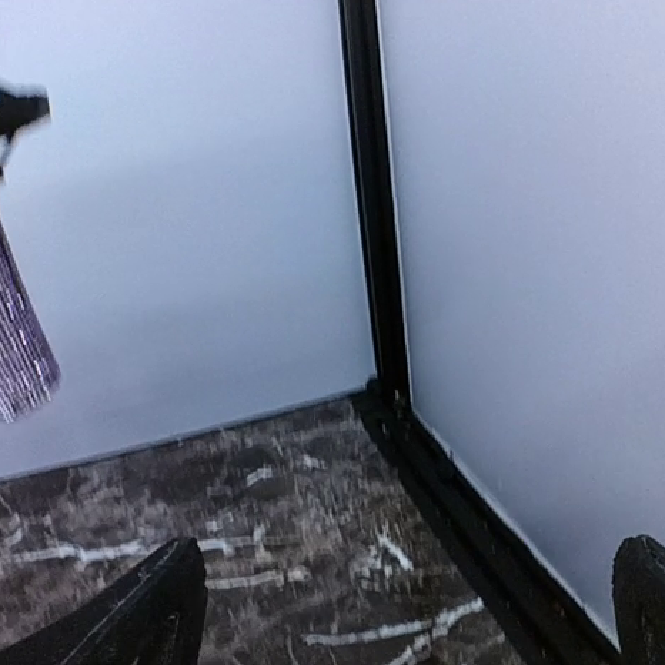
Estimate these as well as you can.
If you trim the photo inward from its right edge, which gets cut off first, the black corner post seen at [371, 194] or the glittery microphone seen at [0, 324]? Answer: The black corner post
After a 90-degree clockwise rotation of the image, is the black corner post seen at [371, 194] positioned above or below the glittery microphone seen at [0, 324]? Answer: Below
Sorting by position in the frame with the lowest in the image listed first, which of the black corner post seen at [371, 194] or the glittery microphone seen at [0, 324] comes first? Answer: The glittery microphone
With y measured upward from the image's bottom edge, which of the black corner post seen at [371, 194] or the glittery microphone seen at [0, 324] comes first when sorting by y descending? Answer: The black corner post
